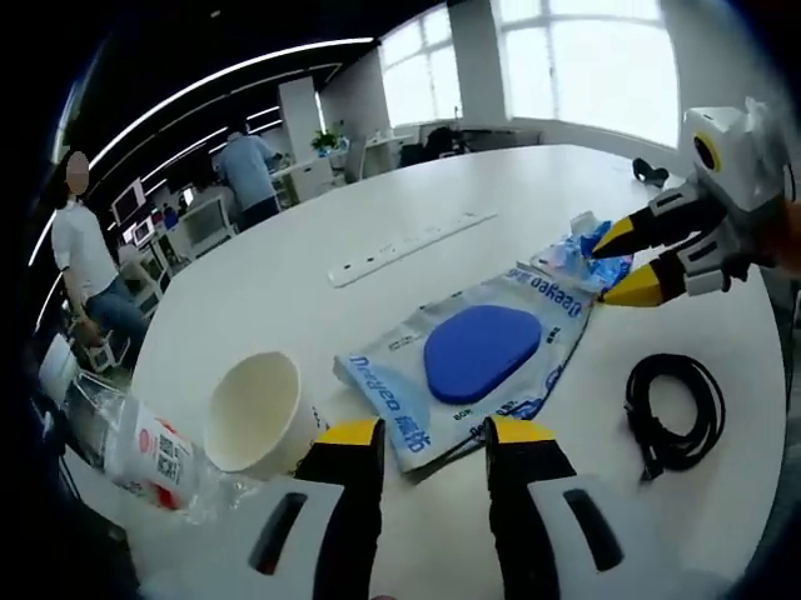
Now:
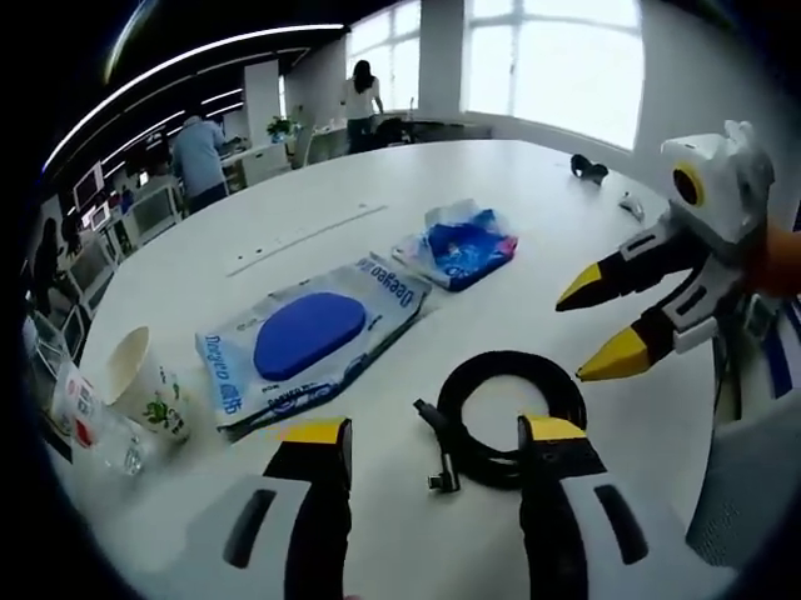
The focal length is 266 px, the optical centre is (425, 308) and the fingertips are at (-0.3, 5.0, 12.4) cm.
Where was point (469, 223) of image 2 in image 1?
[595, 234]
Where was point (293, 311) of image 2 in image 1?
[459, 326]
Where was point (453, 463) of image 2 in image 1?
[656, 452]
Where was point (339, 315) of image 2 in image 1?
[517, 328]
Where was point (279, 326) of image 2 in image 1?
[449, 343]
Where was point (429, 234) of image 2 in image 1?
[580, 245]
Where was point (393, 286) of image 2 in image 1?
[558, 298]
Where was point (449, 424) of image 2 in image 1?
[643, 418]
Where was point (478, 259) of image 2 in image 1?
[612, 270]
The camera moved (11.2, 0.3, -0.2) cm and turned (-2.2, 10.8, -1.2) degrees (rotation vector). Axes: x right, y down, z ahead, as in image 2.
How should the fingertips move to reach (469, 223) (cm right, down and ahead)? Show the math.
Same point in image 1: (595, 234)
Lens distortion: too large to triangulate
Estimated depth ~ 32.4 cm
Right of the camera ~ 5.7 cm
Down from the camera ~ -10.9 cm
Offset = (right, down, depth) - fingertips = (5.7, -10.9, 32.4) - (-0.3, 5.0, 12.4) = (6.0, -15.9, 20.0) cm
If I closed now, would that point be between the fingertips? no
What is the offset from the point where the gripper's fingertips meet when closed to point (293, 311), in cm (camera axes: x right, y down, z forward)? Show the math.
Same point in image 1: (459, 326)
Lens distortion: too large to triangulate
Estimated depth ~ 22.9 cm
Right of the camera ~ -12.4 cm
Down from the camera ~ 0.4 cm
Offset = (right, down, depth) - fingertips = (-12.4, 0.4, 22.9) - (-0.3, 5.0, 12.4) = (-12.1, -4.6, 10.5) cm
If I closed now, would that point be between the fingertips? no
